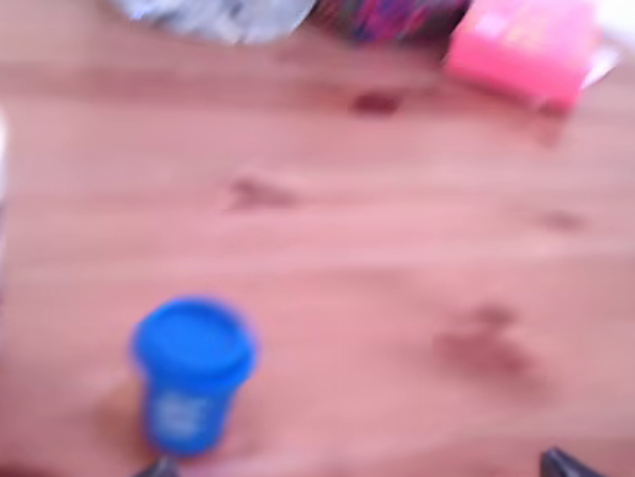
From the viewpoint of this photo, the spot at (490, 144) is 50.5 cm away.
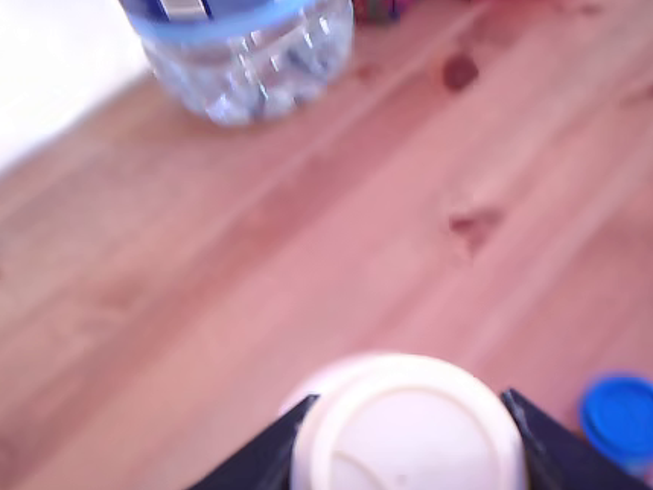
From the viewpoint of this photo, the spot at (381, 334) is 36.5 cm away.
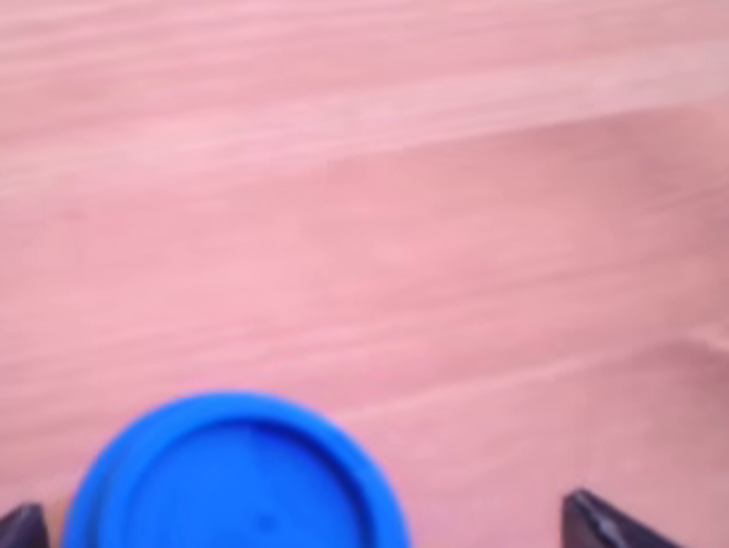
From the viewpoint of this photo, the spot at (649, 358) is 18.4 cm away.
